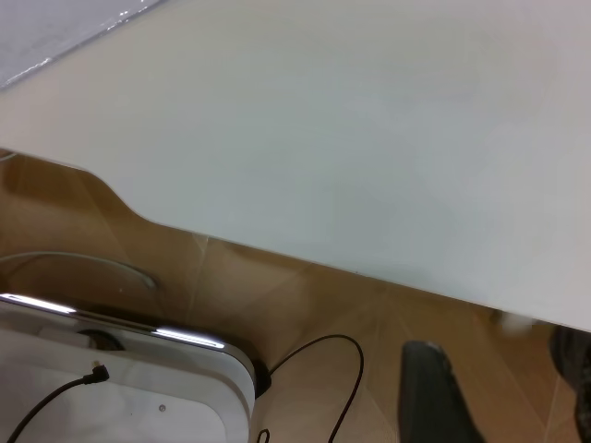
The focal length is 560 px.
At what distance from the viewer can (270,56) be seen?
15.15 inches

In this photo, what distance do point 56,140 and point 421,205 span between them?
25.0 centimetres

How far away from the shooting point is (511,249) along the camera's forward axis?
386 millimetres

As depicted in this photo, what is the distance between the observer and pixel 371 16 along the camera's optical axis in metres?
0.388

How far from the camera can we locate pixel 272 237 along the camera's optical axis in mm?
382

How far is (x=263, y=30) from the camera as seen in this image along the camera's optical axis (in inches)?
15.17

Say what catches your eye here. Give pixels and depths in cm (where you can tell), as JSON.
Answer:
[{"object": "bag", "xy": [47, 29], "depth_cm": 38.1}, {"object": "black cable", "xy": [361, 363]}]

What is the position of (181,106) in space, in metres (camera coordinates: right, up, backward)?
(-0.074, 0.081, -0.382)

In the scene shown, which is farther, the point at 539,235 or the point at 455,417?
the point at 539,235

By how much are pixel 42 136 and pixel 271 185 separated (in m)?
0.157

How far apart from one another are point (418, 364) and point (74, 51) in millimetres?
351

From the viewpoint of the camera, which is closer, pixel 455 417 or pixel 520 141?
pixel 455 417

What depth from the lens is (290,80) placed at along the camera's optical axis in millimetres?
385

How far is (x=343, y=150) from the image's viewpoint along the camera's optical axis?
384mm

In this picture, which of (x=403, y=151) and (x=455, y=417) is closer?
(x=455, y=417)

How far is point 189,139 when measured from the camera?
0.381 metres

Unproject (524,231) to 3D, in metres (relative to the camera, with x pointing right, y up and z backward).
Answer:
(0.159, -0.003, -0.385)

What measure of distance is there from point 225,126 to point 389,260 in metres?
0.144
